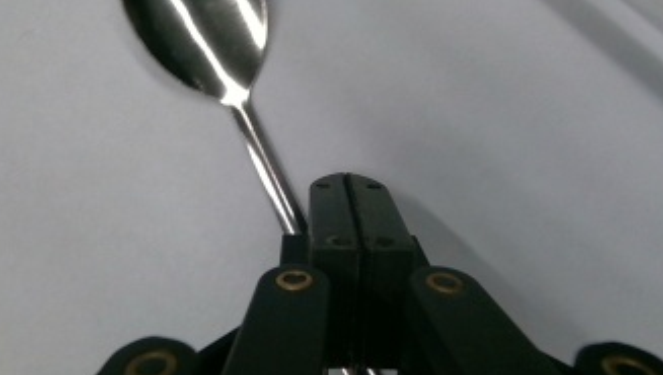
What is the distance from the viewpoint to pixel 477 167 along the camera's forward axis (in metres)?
0.113

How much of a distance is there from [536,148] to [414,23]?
46mm

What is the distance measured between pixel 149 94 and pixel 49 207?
0.040m

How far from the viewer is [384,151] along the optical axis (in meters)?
0.114

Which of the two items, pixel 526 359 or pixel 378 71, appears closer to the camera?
pixel 526 359

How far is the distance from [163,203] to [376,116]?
0.197 feet

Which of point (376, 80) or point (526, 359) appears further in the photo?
point (376, 80)

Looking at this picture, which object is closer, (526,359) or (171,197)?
(526,359)

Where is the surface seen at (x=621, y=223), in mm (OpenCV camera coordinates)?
(69, 9, 110)

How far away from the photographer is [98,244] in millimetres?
110

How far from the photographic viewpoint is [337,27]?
0.121m

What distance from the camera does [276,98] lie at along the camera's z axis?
117 millimetres

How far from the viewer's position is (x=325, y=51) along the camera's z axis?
4.70 inches

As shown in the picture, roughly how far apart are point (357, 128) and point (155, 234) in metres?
0.059

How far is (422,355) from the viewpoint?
6.6 centimetres

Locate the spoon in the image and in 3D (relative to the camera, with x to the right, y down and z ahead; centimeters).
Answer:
[199,19], at (-3.1, -4.0, 10.1)

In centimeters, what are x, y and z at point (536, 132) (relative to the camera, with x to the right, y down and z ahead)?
(5.1, -1.4, 11.4)

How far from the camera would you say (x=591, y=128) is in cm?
11.5
